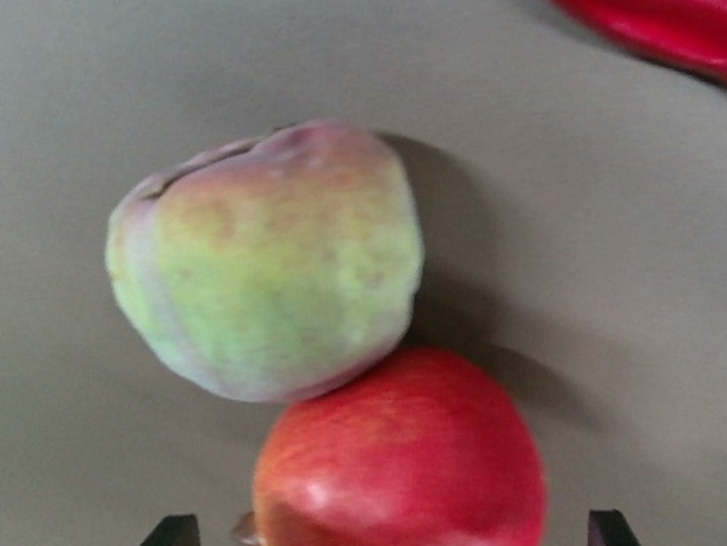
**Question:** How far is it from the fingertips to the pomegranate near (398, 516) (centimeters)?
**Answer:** I estimate 1.3 centimeters.

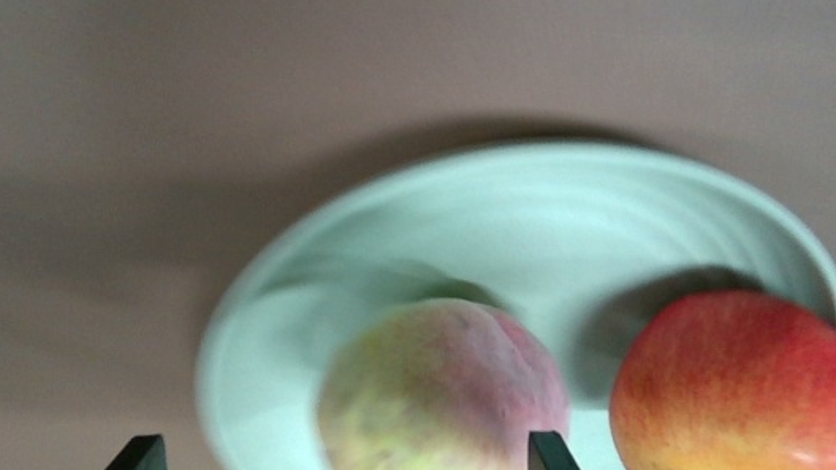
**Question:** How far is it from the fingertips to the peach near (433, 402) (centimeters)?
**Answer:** I estimate 2.6 centimeters.

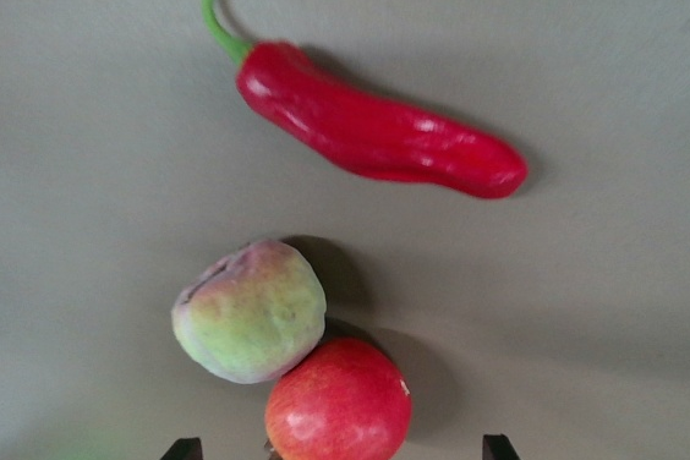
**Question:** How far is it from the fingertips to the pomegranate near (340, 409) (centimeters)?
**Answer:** I estimate 7.0 centimeters.

